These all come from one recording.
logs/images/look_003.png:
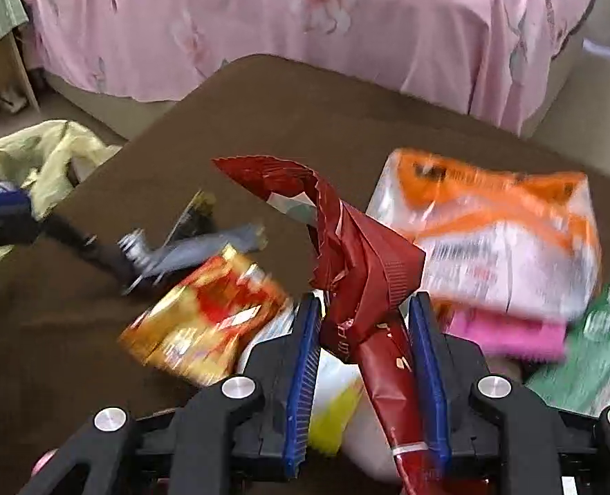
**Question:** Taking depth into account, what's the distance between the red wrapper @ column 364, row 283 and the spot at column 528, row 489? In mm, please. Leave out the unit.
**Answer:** 68

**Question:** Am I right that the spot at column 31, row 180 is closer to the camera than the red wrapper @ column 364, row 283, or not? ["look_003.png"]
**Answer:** No.

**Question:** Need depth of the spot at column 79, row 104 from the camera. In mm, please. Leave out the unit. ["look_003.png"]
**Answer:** 1331

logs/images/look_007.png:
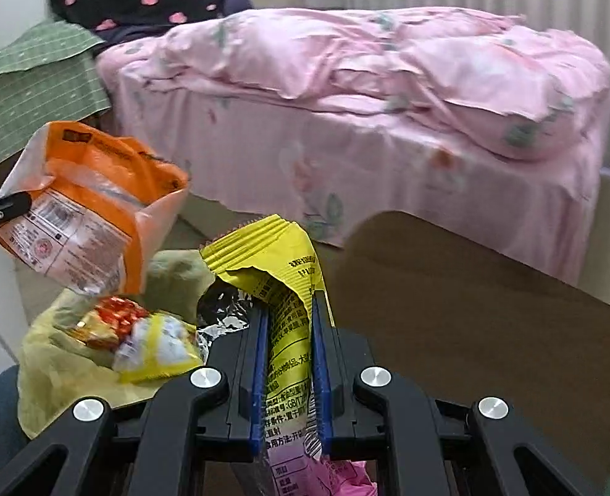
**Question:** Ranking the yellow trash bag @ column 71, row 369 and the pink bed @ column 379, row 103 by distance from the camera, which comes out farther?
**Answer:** pink bed

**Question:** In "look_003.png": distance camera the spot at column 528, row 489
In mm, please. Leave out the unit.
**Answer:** 50

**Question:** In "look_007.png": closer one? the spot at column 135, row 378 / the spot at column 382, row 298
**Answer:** spot at column 135, row 378

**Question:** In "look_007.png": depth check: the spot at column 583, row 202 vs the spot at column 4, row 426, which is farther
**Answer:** spot at column 583, row 202

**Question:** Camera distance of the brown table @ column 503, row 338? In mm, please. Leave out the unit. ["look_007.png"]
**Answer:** 320

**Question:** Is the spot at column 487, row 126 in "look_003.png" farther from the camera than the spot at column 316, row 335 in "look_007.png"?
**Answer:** Yes.

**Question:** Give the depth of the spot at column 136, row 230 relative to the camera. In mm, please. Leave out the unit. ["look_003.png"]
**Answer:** 275

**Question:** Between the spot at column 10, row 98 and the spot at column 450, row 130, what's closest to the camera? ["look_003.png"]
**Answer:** spot at column 450, row 130

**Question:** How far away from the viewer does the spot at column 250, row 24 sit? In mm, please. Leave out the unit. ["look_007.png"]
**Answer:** 656

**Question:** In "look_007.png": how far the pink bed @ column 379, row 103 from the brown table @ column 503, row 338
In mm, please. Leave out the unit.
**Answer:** 425

